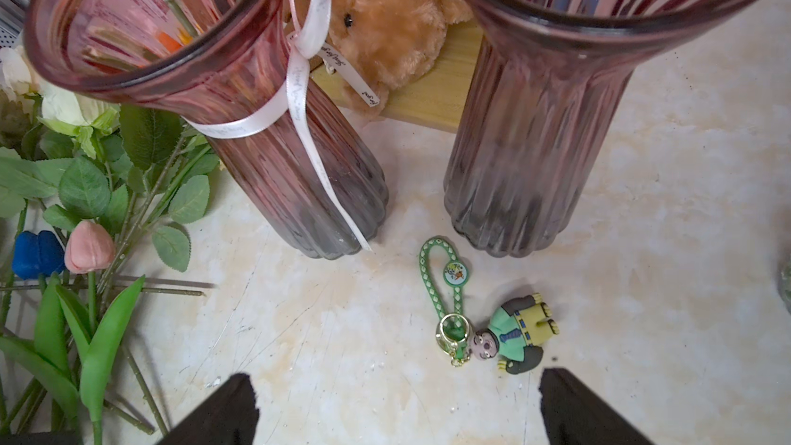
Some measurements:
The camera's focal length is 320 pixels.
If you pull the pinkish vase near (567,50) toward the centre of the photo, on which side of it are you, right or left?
left
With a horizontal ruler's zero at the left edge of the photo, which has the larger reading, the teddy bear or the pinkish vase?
the pinkish vase
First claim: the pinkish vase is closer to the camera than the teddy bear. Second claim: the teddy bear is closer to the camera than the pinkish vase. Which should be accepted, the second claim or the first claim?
the first claim
